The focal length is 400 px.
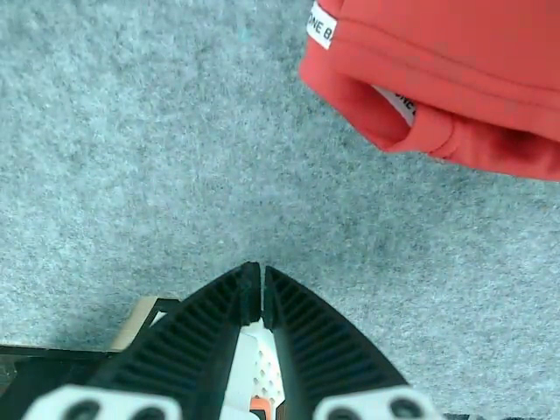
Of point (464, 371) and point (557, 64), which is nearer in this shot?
point (557, 64)

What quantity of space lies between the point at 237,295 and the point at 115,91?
0.125 m

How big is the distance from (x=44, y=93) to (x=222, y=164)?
9.0cm

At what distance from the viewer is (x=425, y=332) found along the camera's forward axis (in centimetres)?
24.6

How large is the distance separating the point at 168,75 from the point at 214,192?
0.200 ft

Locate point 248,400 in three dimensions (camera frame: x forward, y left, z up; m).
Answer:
(0.226, 0.016, -0.109)

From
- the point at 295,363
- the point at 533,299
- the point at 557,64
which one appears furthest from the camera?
the point at 533,299

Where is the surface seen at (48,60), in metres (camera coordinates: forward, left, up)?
(0.182, 0.104, 0.067)

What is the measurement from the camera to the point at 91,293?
248 millimetres

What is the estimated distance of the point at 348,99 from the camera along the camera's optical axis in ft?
0.488

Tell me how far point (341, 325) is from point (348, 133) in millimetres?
112

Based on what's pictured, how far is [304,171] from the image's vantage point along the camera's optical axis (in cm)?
19.9

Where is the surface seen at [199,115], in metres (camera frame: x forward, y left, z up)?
(0.189, 0.037, 0.044)

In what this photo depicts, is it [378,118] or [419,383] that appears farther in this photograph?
[419,383]

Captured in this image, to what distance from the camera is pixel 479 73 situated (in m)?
0.131

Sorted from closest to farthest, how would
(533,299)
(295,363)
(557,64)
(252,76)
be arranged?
1. (295,363)
2. (557,64)
3. (252,76)
4. (533,299)

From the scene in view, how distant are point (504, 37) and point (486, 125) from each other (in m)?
0.028

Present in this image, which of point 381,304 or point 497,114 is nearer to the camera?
point 497,114

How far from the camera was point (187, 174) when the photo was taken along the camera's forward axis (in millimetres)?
204

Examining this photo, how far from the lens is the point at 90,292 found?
24.8 cm

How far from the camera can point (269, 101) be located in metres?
0.184

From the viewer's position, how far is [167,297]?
24.5 centimetres

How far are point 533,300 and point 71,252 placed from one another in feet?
0.885
